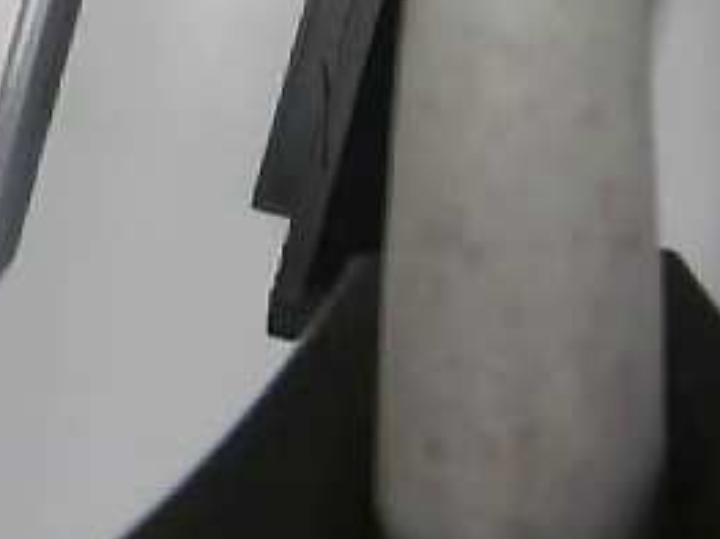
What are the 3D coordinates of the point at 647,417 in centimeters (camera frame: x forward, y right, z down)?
(9.0, 1.9, 1.0)

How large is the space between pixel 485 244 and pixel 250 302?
263 millimetres

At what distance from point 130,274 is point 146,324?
0.043ft

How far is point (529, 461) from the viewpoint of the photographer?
8.6cm

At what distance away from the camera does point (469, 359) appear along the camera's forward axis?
0.283ft

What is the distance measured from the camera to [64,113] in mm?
346

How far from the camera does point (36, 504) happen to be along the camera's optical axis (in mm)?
363

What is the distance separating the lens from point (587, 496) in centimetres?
8.7

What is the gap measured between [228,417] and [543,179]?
0.27m

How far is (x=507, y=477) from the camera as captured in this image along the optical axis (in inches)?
3.38

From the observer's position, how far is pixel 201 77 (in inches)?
13.34

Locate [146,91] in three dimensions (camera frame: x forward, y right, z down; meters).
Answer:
(0.342, -0.053, -0.045)

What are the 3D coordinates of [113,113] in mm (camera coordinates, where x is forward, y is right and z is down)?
(344, -61, -39)

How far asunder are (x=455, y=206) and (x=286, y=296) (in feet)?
0.44

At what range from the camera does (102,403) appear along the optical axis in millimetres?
356

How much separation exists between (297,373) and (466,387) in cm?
1.7

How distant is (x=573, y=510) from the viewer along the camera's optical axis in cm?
8.6
